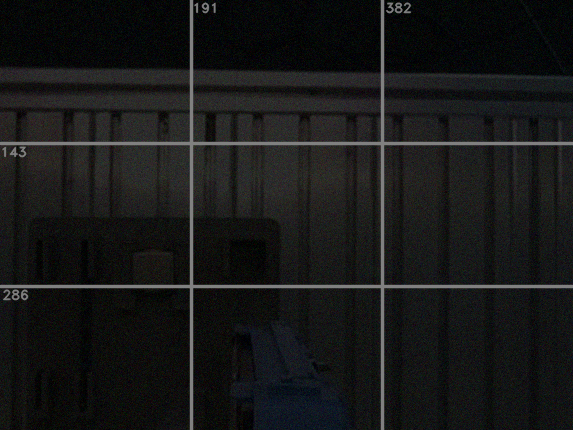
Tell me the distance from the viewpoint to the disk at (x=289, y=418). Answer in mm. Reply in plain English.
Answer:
The disk at (x=289, y=418) sits about 122 mm away.
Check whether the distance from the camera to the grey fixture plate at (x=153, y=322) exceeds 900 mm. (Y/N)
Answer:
N
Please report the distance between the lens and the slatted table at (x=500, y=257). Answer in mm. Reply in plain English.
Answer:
552 mm or so.
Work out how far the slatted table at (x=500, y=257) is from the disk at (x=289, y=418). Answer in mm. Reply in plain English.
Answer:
About 467 mm apart.
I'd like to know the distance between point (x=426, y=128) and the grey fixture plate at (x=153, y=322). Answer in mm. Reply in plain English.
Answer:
285 mm or so.
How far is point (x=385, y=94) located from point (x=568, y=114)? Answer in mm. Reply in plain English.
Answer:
161 mm
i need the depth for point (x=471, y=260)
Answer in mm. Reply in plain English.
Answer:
I'd estimate 549 mm.
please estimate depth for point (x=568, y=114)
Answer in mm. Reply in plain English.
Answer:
Somewhere near 563 mm.
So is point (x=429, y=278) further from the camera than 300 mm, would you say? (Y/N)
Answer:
Y
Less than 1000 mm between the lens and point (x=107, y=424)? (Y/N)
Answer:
Y
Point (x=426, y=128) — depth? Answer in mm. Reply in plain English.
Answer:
I'd say 553 mm.
